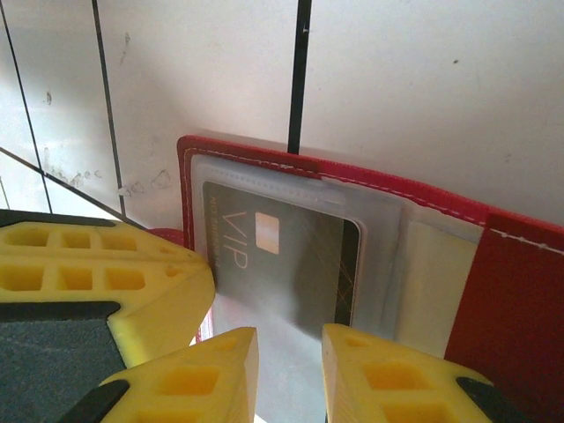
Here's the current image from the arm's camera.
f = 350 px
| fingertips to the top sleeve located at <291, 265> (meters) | 0.021 |
